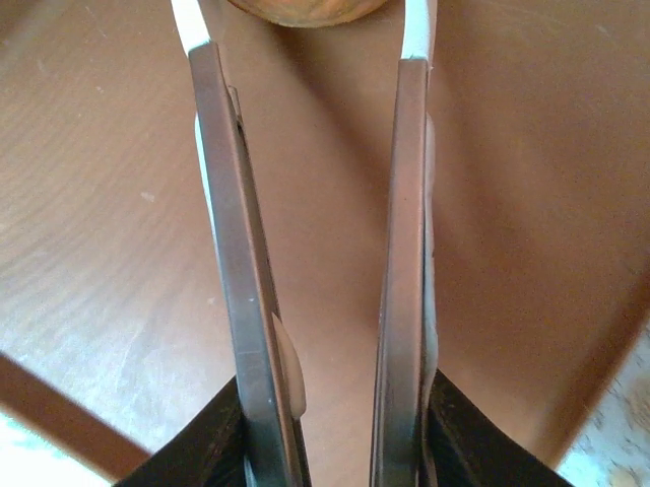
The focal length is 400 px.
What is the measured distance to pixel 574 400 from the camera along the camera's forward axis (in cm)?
16.1

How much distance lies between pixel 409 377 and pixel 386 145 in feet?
0.359

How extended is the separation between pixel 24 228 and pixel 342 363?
12.9cm

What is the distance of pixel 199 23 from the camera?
0.091 metres

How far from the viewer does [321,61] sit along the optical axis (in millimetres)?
156

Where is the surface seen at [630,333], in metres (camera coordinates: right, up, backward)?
(0.127, -0.036, -0.164)

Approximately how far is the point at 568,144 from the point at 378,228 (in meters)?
0.091

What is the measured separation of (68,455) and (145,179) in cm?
10.1

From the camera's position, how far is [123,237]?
0.483ft

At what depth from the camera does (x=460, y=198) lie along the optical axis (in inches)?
6.34

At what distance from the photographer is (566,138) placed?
0.167m

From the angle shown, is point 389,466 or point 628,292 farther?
point 628,292

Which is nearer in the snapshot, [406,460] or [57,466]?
[406,460]

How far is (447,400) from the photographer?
6.8 centimetres

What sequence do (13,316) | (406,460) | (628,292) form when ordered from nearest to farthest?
(406,460) < (13,316) < (628,292)

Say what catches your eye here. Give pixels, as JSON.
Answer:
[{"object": "golden bun", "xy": [306, 11]}]

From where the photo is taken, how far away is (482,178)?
16.2cm

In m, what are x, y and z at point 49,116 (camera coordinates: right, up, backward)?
(-0.103, 0.049, -0.145)
